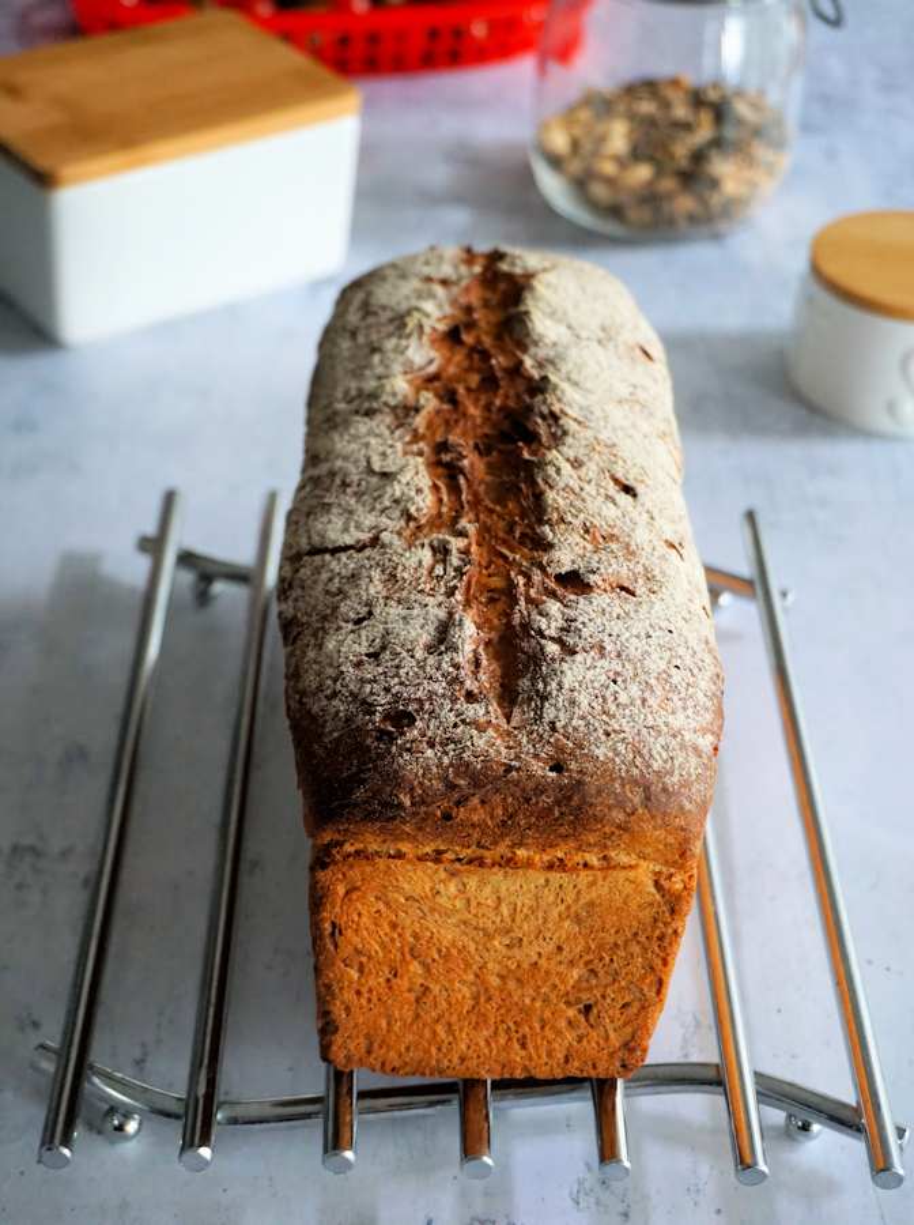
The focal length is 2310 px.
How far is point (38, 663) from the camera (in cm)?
70.2
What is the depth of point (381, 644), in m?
0.54
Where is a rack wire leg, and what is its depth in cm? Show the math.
Position in the image: (827, 886)
Endpoints: (751, 511), (892, 1186)
Size in pixels = √((892 - 751)² + (1186 - 511)²) = 690 px
Actual size ≈ 17.0 cm
Depth = focal length × actual size / size in pixels = 2310 × 17.0 / 690 = 56.9 cm
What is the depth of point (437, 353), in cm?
62.3
